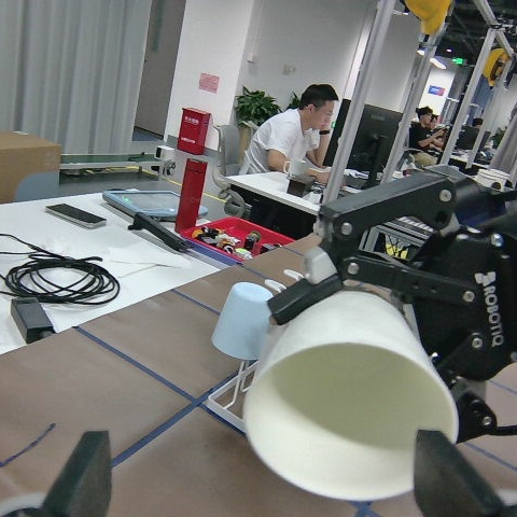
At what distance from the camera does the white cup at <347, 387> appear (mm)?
213 mm
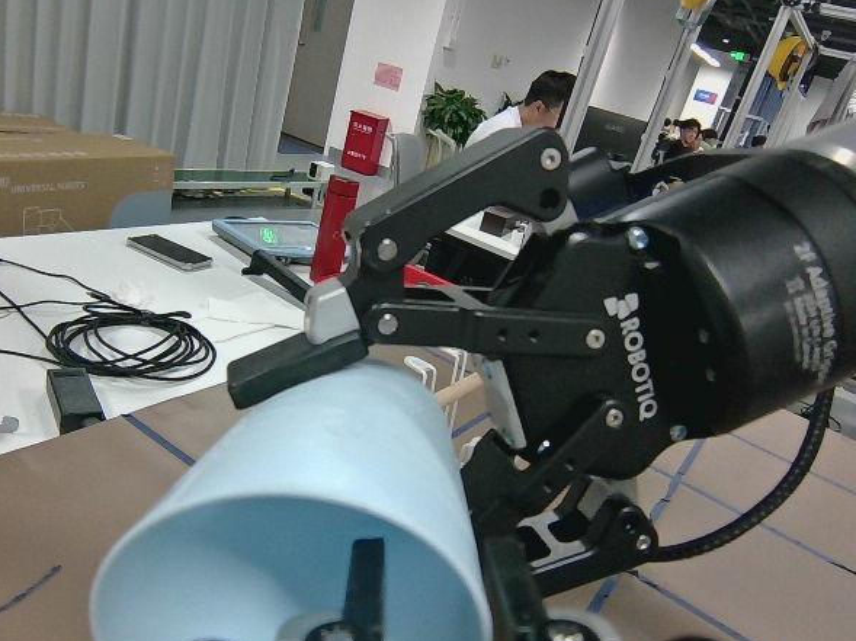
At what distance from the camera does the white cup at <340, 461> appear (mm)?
145 mm
